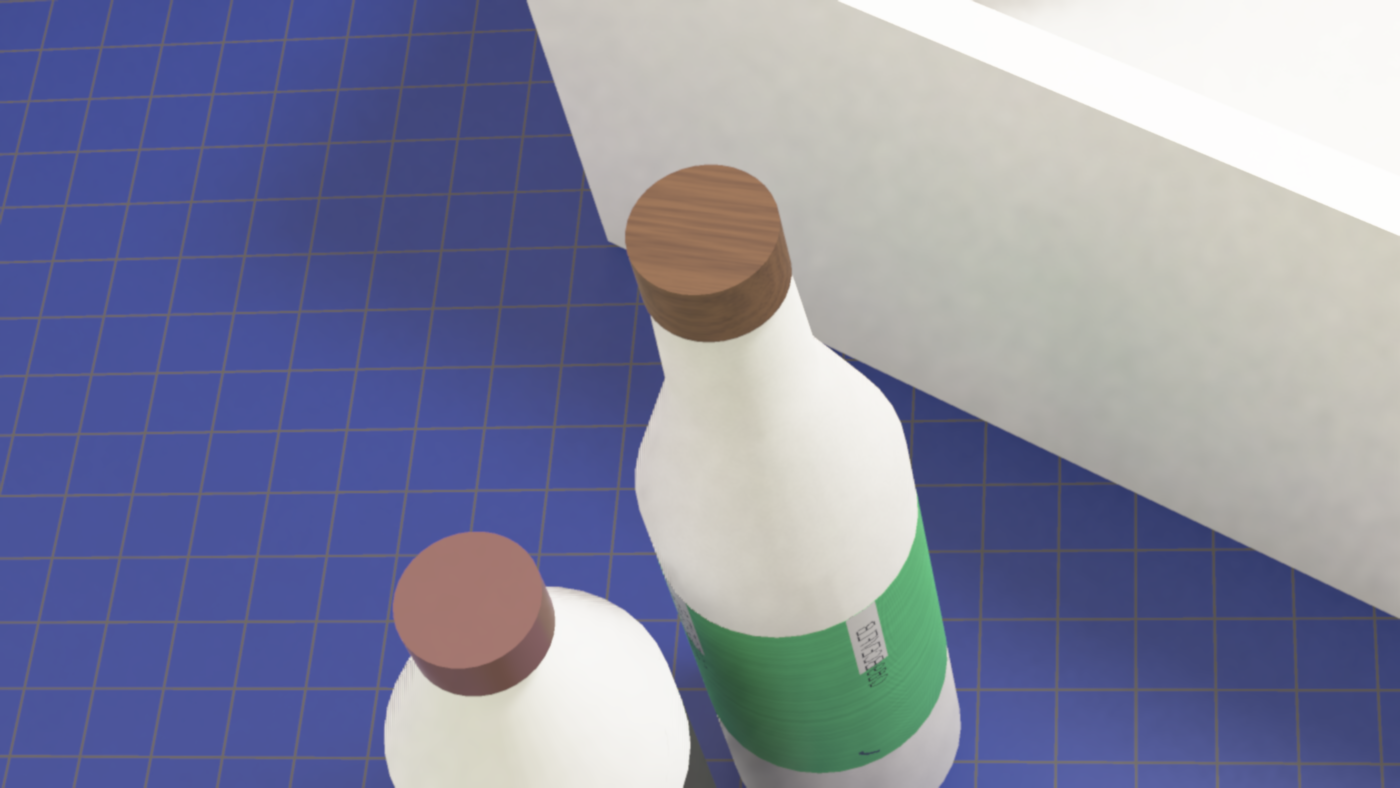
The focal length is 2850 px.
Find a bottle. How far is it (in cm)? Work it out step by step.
Position in the image: (783, 508)
Edges: (641, 512), (908, 458)
Span in the image = √((908 - 641)² + (512 - 458)²) = 272 px
Actual span ≈ 5.9 cm
Depth = focal length × actual span / span in the image = 2850 × 5.9 / 272 = 61.8 cm
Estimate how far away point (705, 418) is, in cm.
57.5
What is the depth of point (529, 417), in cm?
80.2
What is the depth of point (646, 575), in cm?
77.0
